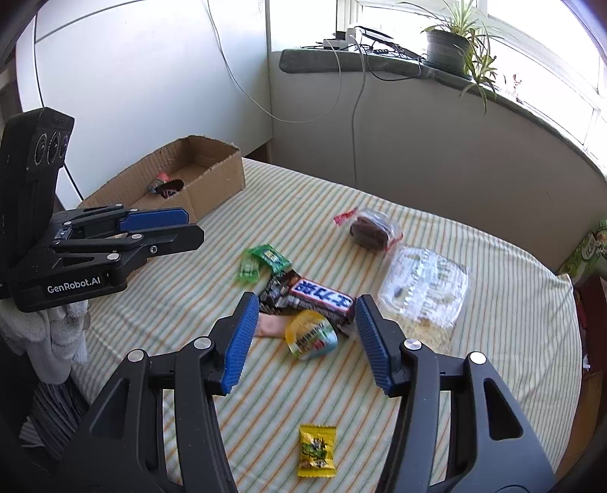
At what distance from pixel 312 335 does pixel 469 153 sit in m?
0.581

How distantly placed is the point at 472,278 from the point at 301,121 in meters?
0.628

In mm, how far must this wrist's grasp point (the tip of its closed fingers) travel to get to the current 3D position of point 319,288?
80

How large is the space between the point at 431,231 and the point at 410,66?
16.80 inches

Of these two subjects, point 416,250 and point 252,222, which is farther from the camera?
point 252,222

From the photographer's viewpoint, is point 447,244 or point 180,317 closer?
point 180,317

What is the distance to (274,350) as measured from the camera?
0.185 meters

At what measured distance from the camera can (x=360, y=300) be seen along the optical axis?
108mm

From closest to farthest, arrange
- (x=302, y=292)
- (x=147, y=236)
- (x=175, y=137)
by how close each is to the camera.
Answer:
(x=147, y=236), (x=302, y=292), (x=175, y=137)

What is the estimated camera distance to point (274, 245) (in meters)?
0.265

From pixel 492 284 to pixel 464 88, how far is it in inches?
18.16

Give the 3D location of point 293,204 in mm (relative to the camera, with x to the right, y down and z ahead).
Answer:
(-15, -46, 311)

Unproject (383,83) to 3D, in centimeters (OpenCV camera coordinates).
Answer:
(19.5, -38.6, 46.1)

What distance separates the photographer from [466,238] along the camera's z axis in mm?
263

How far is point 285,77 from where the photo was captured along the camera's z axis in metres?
0.572

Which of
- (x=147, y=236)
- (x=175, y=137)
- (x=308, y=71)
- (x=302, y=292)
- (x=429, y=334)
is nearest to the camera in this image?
(x=147, y=236)

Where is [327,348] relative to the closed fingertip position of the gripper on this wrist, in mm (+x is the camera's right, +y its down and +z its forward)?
(18, 54, 50)

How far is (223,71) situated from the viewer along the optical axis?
44.8 centimetres

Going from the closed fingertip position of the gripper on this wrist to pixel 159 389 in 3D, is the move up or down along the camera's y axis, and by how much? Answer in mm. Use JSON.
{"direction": "down", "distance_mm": 18}

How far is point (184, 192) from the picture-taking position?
0.805 feet

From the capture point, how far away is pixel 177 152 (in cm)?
36.4

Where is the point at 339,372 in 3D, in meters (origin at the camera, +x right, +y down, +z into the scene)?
(0.029, 0.111, 0.171)

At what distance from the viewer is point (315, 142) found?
0.679 meters

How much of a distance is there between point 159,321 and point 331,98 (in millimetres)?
633

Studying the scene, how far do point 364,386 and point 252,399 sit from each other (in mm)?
92

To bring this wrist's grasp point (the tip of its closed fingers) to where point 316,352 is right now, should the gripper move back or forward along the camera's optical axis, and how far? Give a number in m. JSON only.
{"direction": "forward", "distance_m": 0.047}

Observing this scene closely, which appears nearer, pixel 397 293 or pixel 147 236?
pixel 147 236
